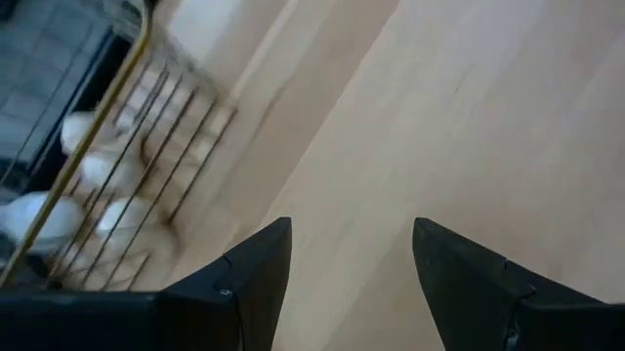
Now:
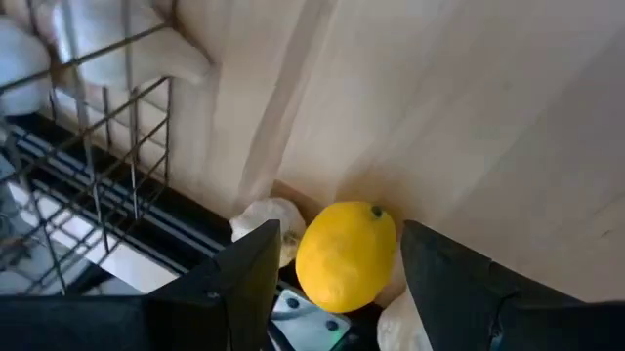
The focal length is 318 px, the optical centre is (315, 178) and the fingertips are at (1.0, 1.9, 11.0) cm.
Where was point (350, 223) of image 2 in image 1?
out of view
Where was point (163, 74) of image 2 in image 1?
[148, 247]
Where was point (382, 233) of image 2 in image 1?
out of view
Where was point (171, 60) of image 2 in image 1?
[157, 241]
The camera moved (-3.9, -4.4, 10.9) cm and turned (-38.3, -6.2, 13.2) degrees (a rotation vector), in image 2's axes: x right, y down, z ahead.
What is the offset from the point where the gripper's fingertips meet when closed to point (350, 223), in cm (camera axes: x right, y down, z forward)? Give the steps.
In image 1: out of view, so can't triangulate
Depth ≈ 15.3 cm
Right of the camera = (x − centre x) × depth / focal length = (350 − 315) × 15.3 / 318 = 1.7 cm
Down from the camera = (y − centre y) × depth / focal length = (223 − 178) × 15.3 / 318 = 2.2 cm
From the fingertips = (right, down, depth) − fingertips = (1.7, 2.2, 15.3) − (1.0, 1.9, 11.0) = (0.7, 0.3, 4.3) cm
If I closed now, would that point be between the fingertips? no
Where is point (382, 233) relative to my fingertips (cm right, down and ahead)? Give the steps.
In image 1: out of view, so can't triangulate
Depth ≈ 15.4 cm
Right of the camera = (x − centre x) × depth / focal length = (382 − 315) × 15.4 / 318 = 3.2 cm
Down from the camera = (y − centre y) × depth / focal length = (233 − 178) × 15.4 / 318 = 2.7 cm
From the fingertips = (right, down, depth) − fingertips = (3.2, 2.7, 15.4) − (1.0, 1.9, 11.0) = (2.2, 0.8, 4.4) cm
If I closed now, would that point be between the fingertips? no
